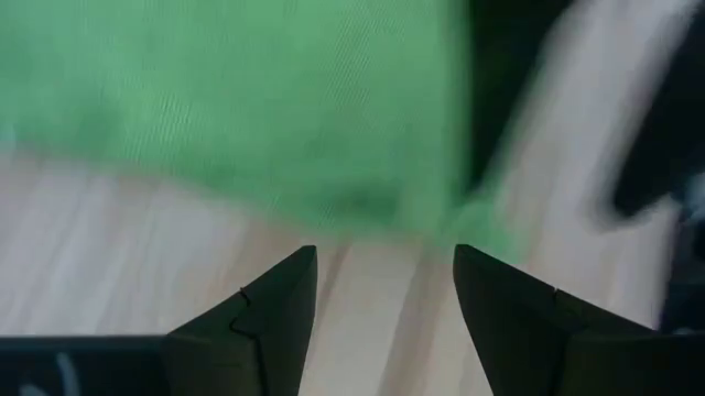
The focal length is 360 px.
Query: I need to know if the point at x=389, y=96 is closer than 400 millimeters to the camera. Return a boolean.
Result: true
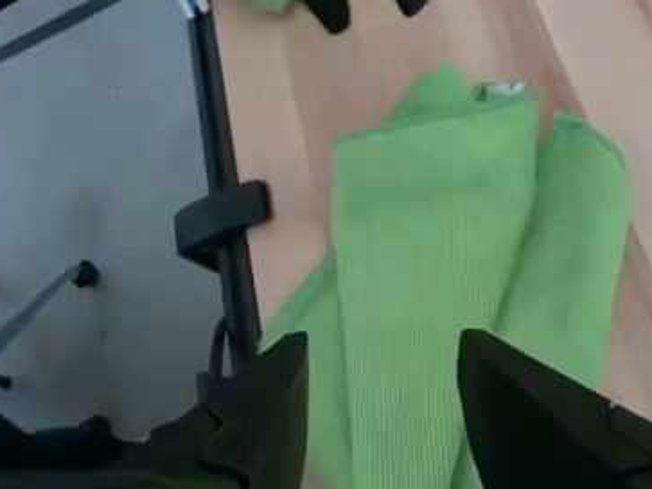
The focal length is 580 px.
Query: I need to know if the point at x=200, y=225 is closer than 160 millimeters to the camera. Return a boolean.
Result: false
